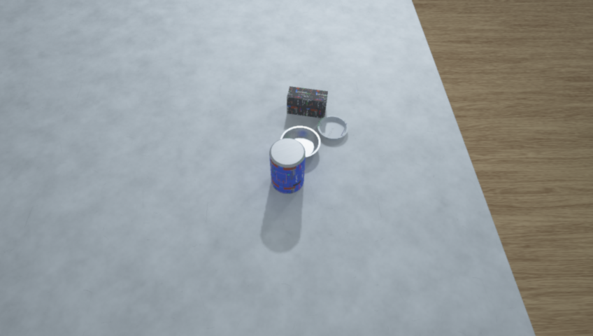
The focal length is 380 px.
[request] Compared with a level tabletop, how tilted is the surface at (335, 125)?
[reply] 1 deg
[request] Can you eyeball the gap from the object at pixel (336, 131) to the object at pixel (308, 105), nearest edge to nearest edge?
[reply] 6 mm
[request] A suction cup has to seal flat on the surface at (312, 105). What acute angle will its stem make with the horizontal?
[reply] 0 deg
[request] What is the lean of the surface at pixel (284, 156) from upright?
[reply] 90 deg
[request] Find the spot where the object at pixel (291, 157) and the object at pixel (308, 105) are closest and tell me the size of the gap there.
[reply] 163 mm
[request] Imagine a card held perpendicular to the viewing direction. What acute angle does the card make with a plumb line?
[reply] 55 deg
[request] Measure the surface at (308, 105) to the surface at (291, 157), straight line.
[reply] 226 mm
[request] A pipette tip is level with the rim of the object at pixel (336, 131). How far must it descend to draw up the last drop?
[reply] 11 mm
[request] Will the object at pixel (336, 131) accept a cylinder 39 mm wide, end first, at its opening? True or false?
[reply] true
